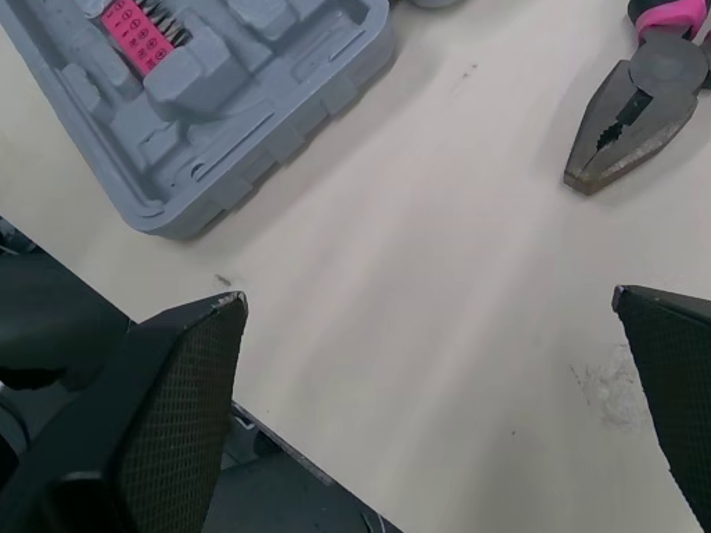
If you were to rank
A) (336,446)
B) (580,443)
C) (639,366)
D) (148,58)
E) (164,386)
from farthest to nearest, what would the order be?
(148,58) → (336,446) → (580,443) → (639,366) → (164,386)

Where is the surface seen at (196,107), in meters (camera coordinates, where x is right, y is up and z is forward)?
(-0.061, 0.062, 0.209)

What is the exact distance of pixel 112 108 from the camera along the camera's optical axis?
22.4 cm

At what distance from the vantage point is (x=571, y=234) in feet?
0.54

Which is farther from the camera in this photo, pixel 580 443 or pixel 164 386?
pixel 580 443

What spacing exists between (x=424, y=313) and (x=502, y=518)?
6.3 centimetres

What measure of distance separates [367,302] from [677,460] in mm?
112

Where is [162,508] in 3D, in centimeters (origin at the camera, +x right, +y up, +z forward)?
(-2.3, -2.9, 6.6)

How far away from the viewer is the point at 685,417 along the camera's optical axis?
0.08 metres

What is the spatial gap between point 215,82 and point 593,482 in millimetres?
189

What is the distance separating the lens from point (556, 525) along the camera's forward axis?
0.14 meters

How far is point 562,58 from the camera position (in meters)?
0.18

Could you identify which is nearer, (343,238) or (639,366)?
(639,366)

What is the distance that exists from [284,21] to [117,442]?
0.19 metres

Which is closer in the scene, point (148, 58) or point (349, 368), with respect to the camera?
point (349, 368)

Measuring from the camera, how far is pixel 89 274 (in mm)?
219

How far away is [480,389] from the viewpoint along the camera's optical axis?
0.16 meters

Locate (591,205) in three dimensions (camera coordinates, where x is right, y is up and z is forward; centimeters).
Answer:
(7.4, 1.9, 16.6)

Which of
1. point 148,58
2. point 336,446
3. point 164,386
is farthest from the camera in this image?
point 148,58

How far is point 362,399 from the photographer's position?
0.567ft

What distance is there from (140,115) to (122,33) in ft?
0.14

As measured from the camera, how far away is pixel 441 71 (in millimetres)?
199

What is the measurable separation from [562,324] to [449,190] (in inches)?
2.28
